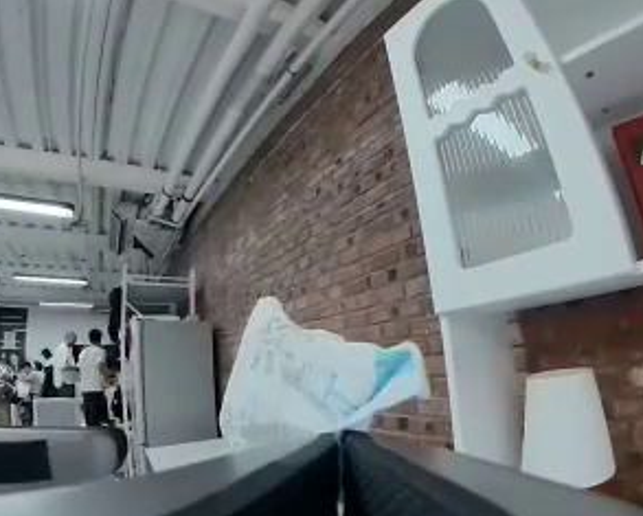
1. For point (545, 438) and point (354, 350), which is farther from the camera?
Point (545, 438).
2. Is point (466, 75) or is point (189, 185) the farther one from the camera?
Point (189, 185) is more distant.
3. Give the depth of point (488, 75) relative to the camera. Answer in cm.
It's about 48.9 cm away.
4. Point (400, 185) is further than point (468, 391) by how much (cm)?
Roughly 56.7 cm farther from the camera.
